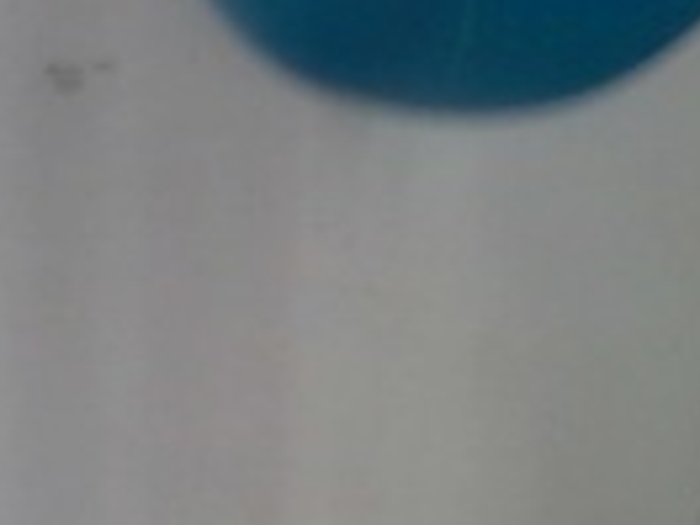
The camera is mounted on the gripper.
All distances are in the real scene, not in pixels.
* **distance pixel (193, 39) to pixel (326, 294):** 0.07 meters.
* **pixel (182, 347) camera distance:** 0.29 meters.
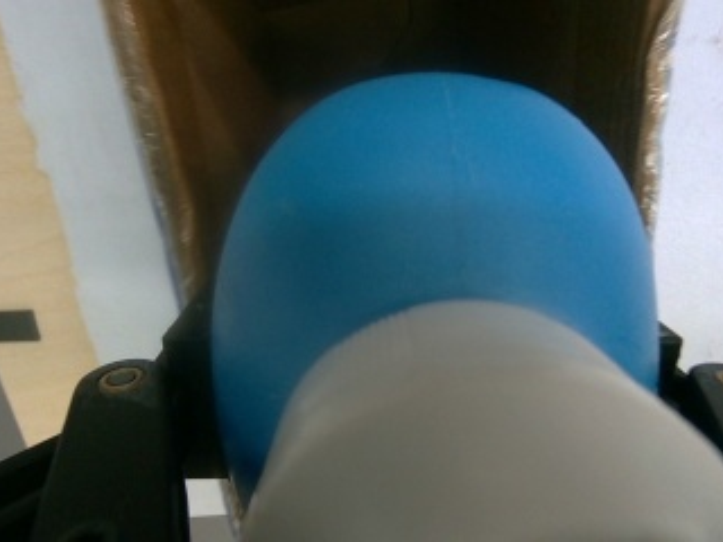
* **distance pixel (186, 28) to pixel (651, 100):** 0.10 meters.
* **pixel (651, 100) camera distance:** 0.09 meters.
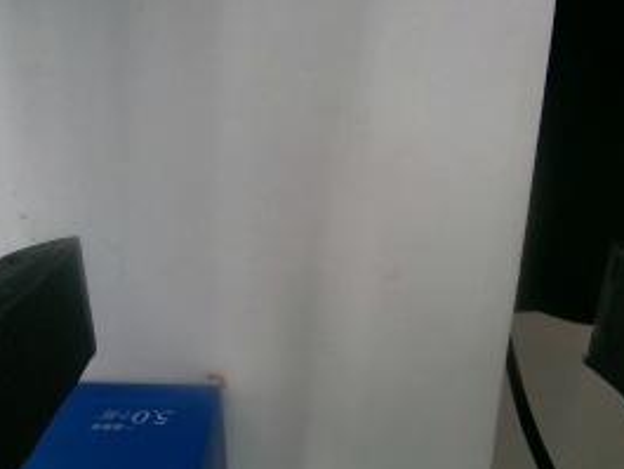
* **distance pixel (500, 133) to pixel (530, 463):** 0.99 meters.
* **pixel (530, 463) camera distance:** 1.01 meters.
